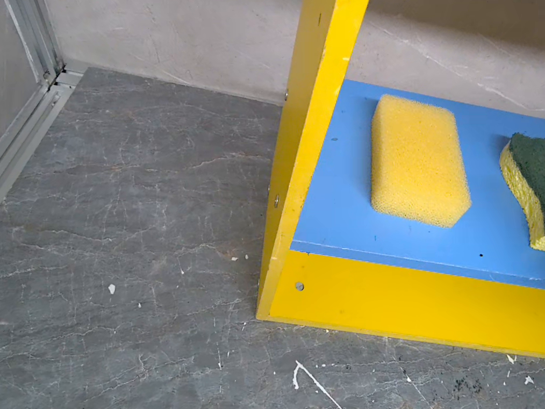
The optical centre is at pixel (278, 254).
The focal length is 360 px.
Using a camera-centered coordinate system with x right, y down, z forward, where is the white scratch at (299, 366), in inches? (0.8, 4.6, 14.2)
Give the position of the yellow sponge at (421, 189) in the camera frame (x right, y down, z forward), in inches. (4.2, -1.5, 10.8)
